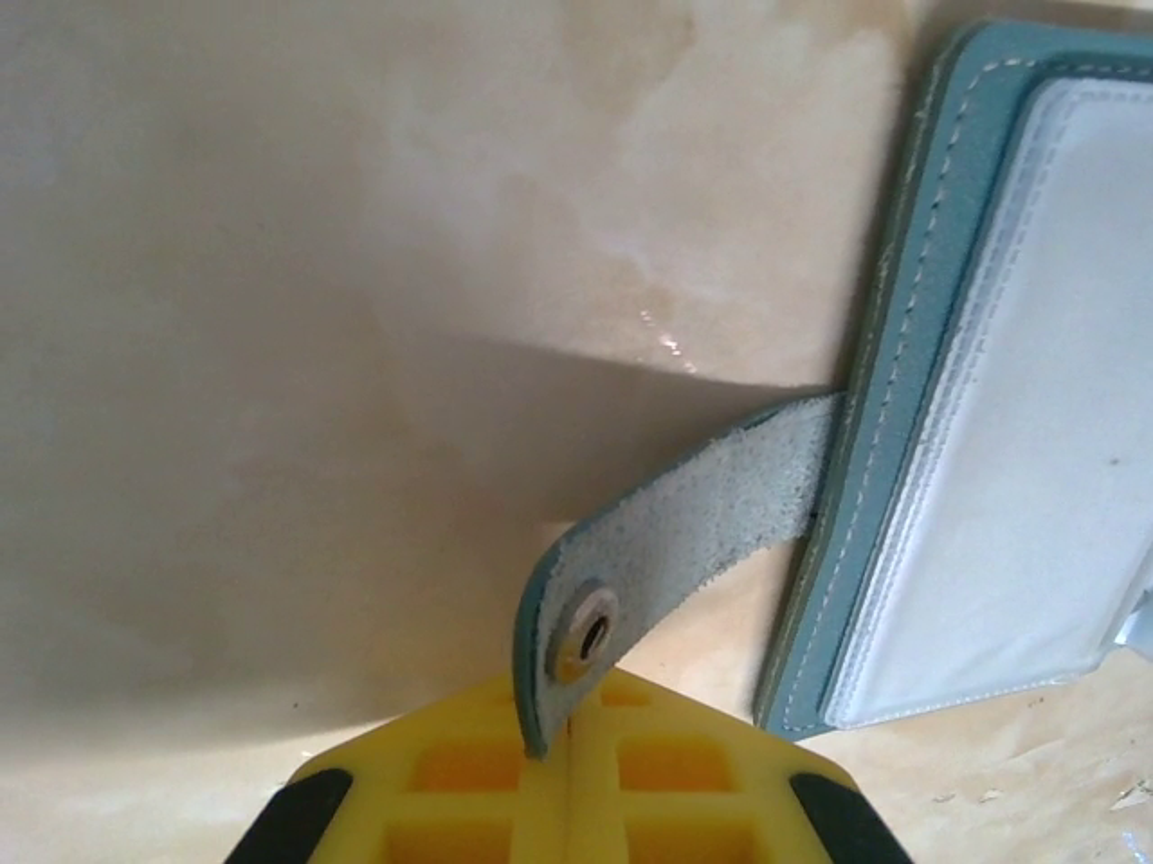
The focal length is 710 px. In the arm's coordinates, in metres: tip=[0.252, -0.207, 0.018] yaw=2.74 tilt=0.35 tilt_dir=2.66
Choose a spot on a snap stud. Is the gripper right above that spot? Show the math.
Snap stud: at (590, 632)
Where the gripper would land: (557, 667)
Offset right in the image: about -0.002 m
Offset up in the image: about 0.020 m
Image right, in the arm's axes = (cos(yaw), sin(yaw)) = (cos(2.74), sin(2.74)) = (-0.920, 0.391)
Image up, in the arm's axes = (-sin(yaw), cos(yaw)) = (-0.391, -0.920)
Move = offset right * image right + offset up * image up = -0.002 * (-0.920, 0.391) + 0.020 * (-0.391, -0.920) = (-0.006, -0.019) m
Goal = tip + move = (0.252, -0.207) + (-0.006, -0.019) = (0.246, -0.226) m
Length of the move = sqrt((-0.006)^2 + (-0.019)^2) = 0.01992 m
Lined up (within 0.02 m)? 0.01992 < 0.02, so yes
